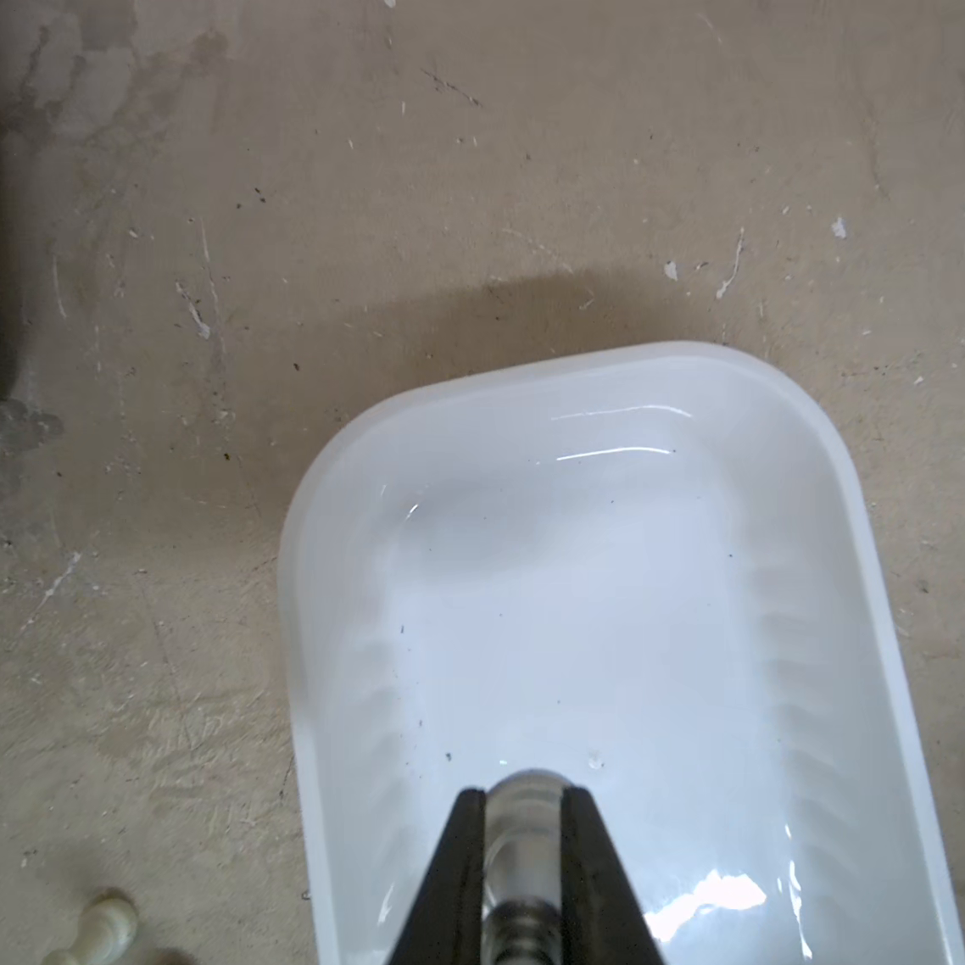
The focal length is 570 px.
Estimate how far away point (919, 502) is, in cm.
22.3
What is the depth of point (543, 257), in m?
0.235
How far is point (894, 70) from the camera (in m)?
0.243
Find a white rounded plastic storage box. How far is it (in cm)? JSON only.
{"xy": [582, 588], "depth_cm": 21.7}
